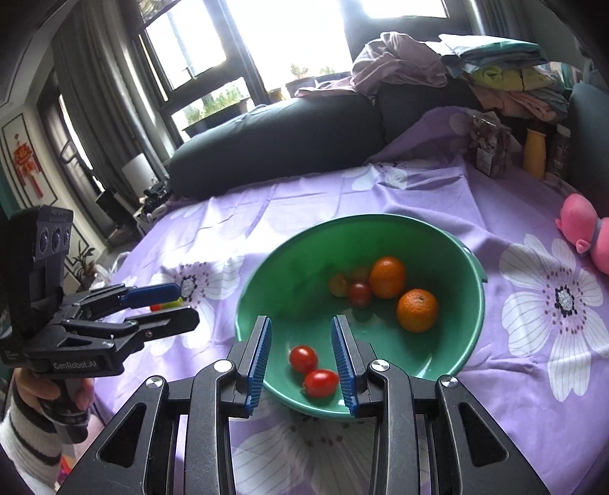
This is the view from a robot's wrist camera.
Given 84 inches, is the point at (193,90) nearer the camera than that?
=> Yes
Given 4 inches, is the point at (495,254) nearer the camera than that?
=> No
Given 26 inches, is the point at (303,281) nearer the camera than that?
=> Yes
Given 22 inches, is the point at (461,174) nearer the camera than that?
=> Yes
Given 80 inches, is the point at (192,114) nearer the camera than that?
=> Yes
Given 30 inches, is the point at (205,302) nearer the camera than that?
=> Yes
